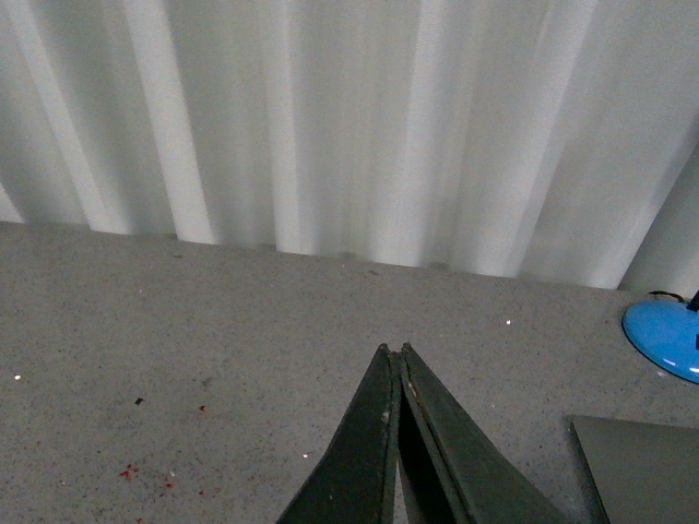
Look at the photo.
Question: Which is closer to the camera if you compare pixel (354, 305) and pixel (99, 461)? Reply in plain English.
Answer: Pixel (99, 461), by the look of it.

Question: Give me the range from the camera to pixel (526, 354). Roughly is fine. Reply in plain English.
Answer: The camera is 0.50 m from pixel (526, 354).

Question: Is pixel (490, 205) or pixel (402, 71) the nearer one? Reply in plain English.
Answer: Pixel (402, 71) sits closer.

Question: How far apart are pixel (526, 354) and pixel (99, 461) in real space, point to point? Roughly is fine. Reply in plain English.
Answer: approx 0.44 m

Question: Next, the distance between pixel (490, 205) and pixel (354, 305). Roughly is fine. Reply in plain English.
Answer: They're about 0.22 m apart.

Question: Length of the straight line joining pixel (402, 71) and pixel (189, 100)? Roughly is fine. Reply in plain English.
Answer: The distance is about 0.26 m.

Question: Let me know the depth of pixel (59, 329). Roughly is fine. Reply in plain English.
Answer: 0.50 m or so.

